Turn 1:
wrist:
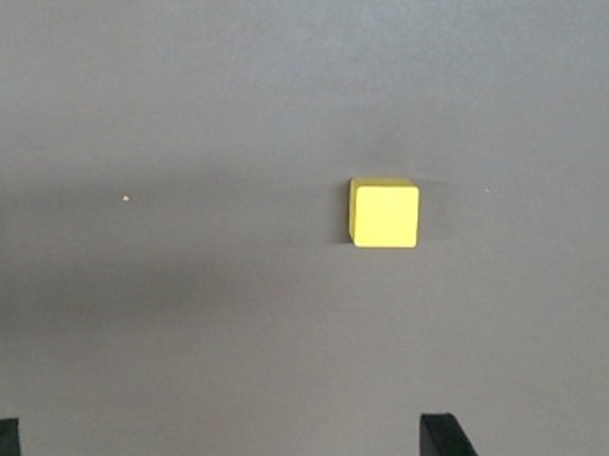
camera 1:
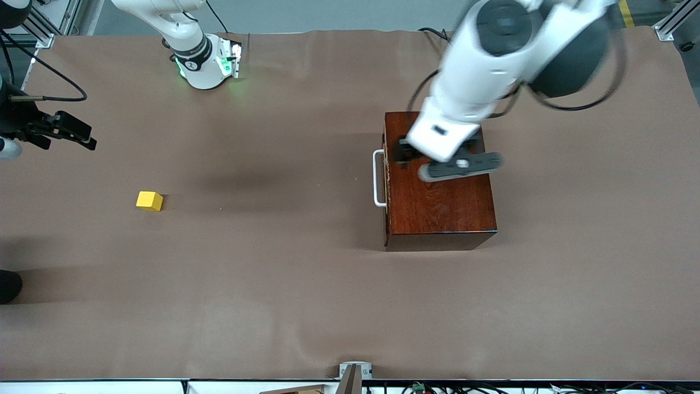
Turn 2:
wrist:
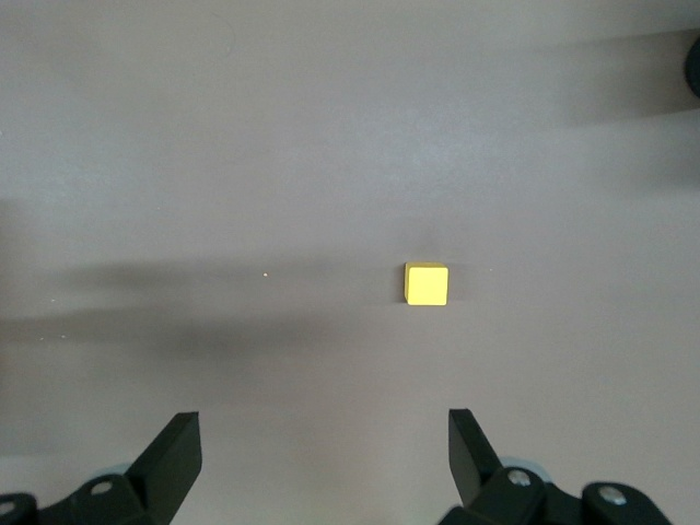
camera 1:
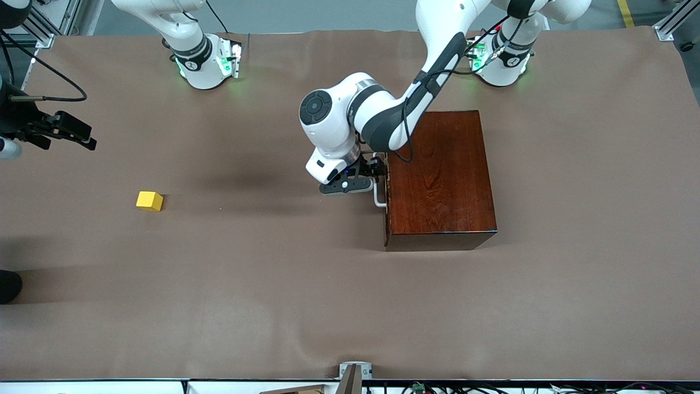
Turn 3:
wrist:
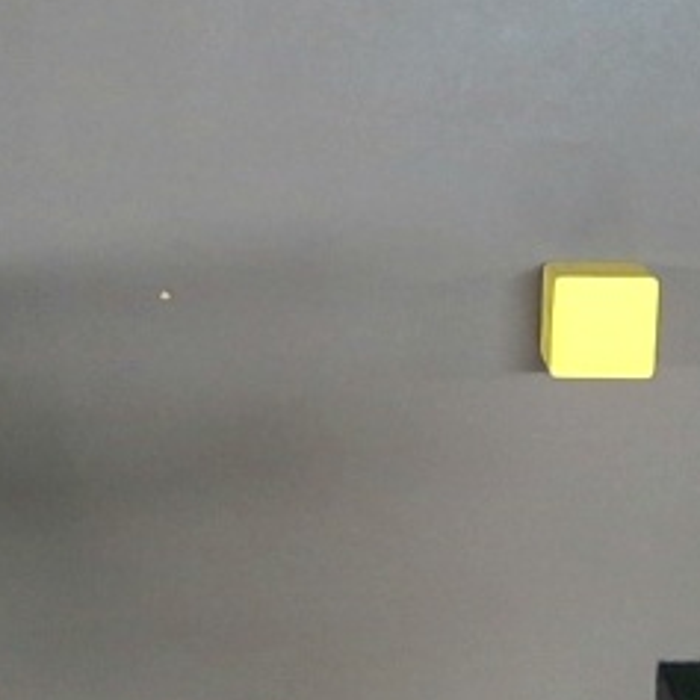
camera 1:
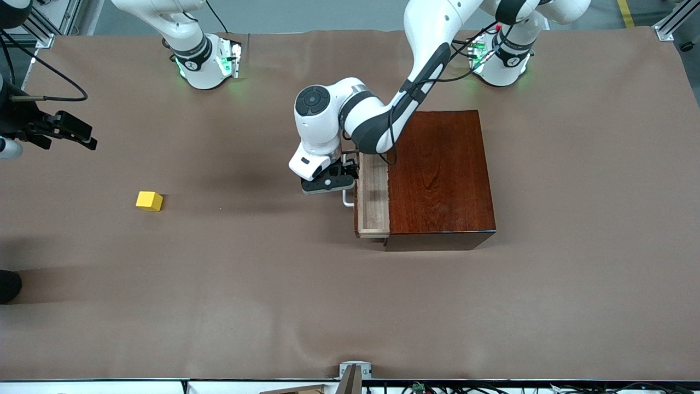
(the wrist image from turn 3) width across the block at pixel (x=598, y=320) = 58 millimetres
